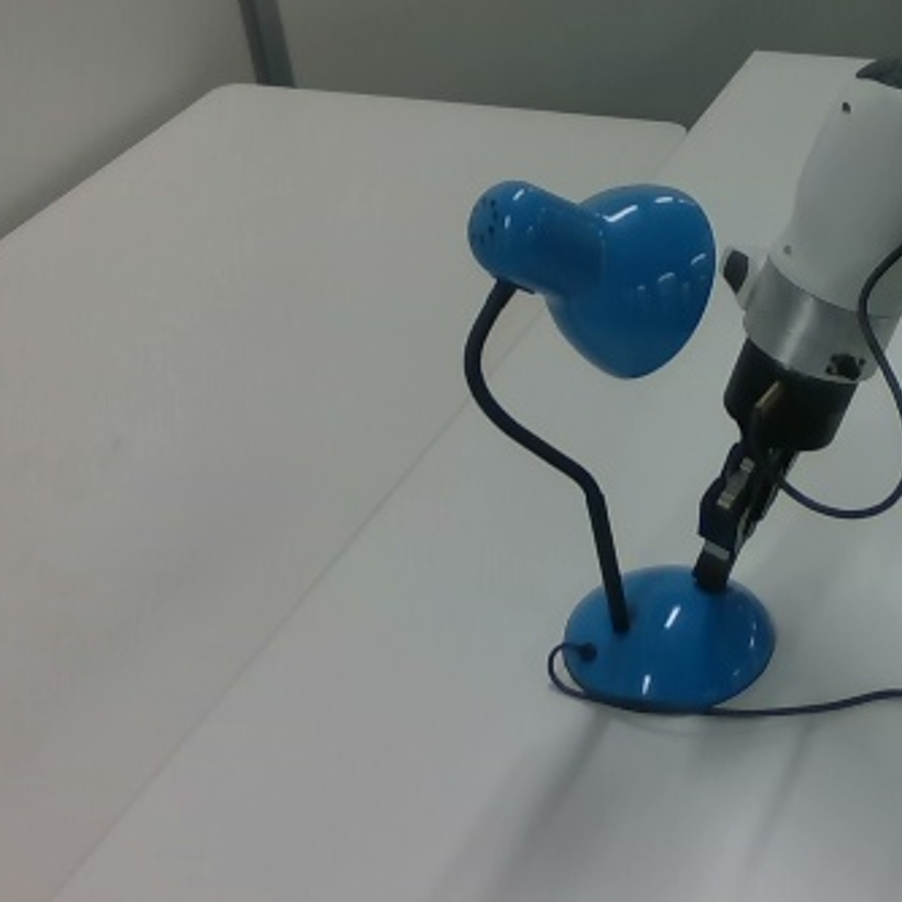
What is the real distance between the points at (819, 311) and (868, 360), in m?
0.048
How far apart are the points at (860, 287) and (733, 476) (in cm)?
14.4
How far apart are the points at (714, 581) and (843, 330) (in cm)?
21.0
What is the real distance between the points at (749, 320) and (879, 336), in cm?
7.7
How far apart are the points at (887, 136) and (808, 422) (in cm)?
18.1
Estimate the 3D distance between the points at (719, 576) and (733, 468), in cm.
10.1
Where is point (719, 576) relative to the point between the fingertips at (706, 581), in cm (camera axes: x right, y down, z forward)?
0.8, -0.4, -1.4
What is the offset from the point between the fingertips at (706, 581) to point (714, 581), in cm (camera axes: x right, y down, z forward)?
0.5, -0.1, -1.7
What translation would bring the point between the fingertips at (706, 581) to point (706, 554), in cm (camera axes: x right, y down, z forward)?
-0.1, -1.9, -2.4
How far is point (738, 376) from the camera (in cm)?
99.1
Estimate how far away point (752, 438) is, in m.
0.988
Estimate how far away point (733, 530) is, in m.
0.997
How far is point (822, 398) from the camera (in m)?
0.971
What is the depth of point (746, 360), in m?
0.982
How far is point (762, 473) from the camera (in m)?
1.001
